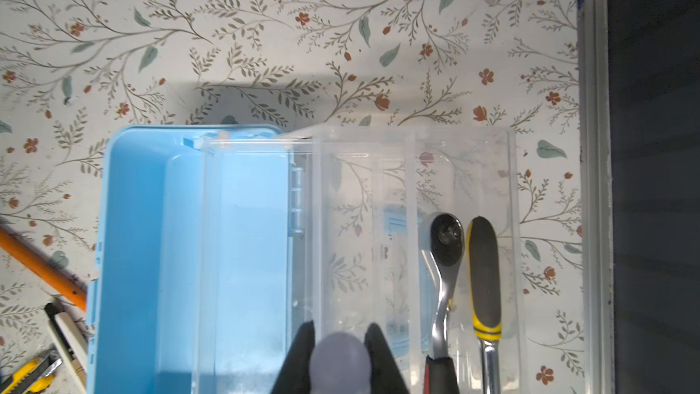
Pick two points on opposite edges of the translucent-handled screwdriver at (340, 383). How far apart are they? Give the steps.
Real span ≈ 1.4 cm
Edge pixels: (310, 383), (370, 383)
Span in the image = 370 - 310 = 60 px
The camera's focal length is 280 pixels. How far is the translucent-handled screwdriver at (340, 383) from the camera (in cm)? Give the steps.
Distance = focal length · real span / span in the image = 280 · 1.4 / 60 = 6.5 cm
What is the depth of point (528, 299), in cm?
27.8
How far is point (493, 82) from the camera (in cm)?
30.0
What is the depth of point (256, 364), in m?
0.28
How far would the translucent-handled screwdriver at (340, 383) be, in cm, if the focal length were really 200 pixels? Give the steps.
Distance = focal length · real span / span in the image = 200 · 1.4 / 60 = 4.7 cm
